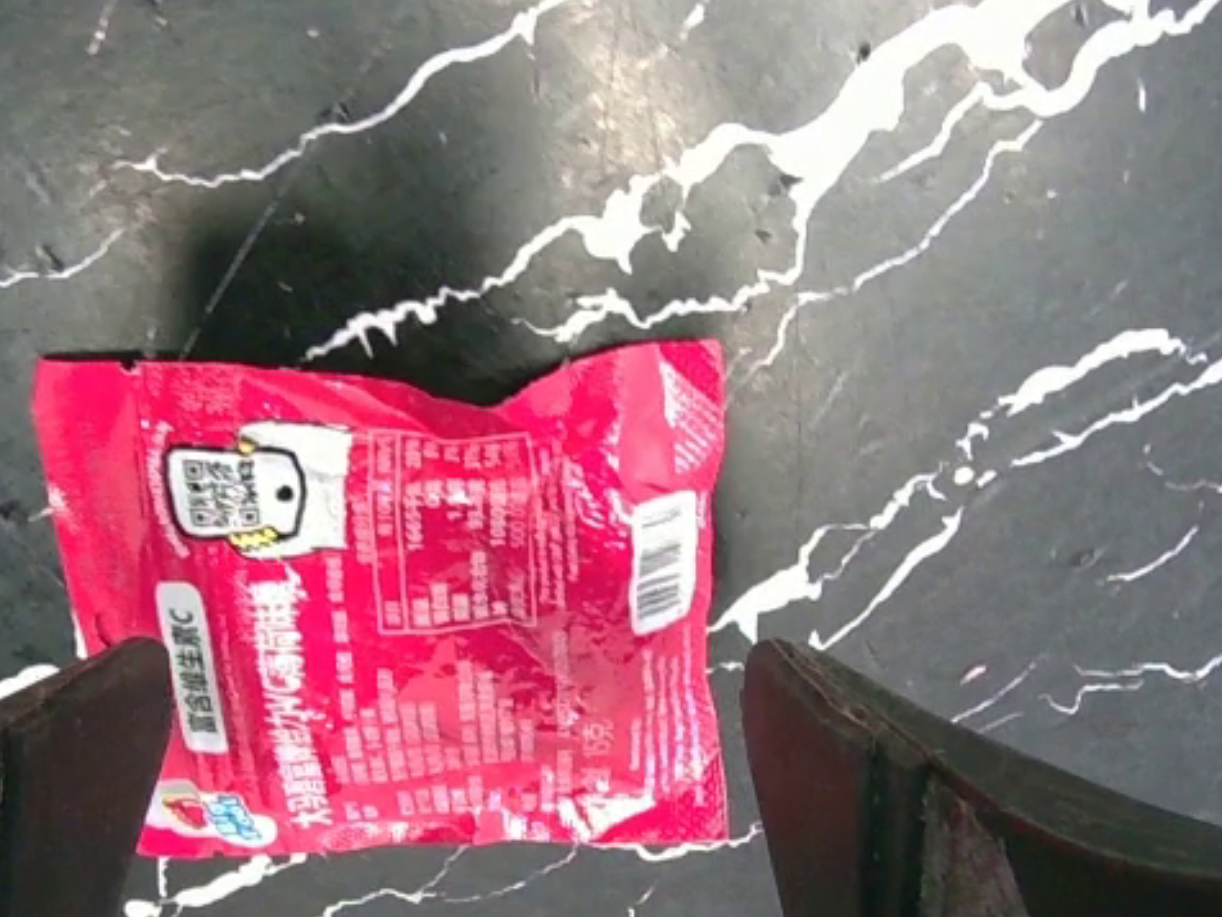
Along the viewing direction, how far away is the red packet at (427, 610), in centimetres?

about 14.2 centimetres

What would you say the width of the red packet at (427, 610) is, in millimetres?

about 97 millimetres

